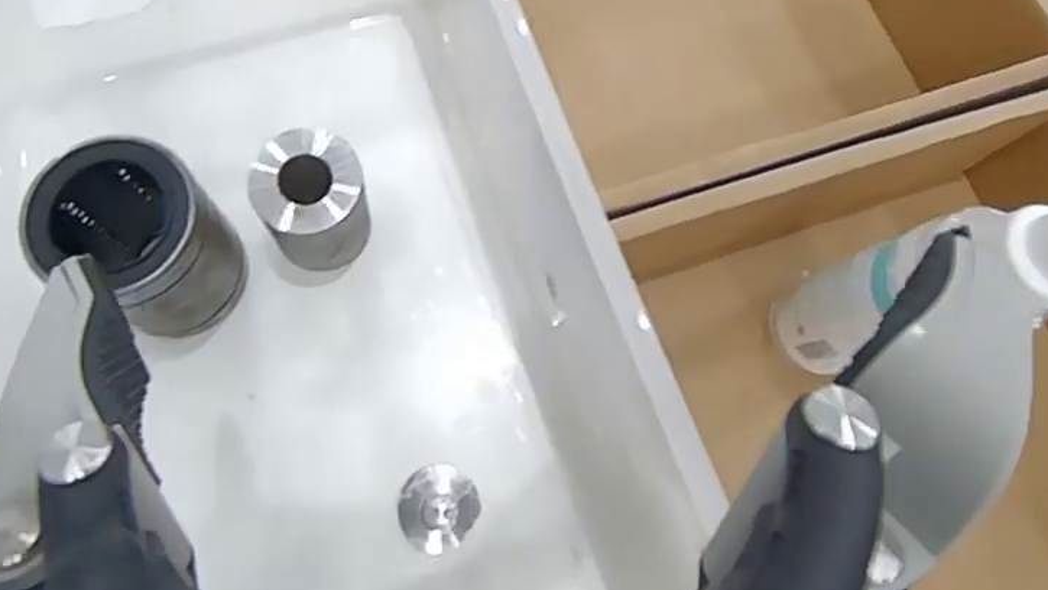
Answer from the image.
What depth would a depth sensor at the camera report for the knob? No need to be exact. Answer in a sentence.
From the lens, the knob is about 21 cm away.
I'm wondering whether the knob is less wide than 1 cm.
No.
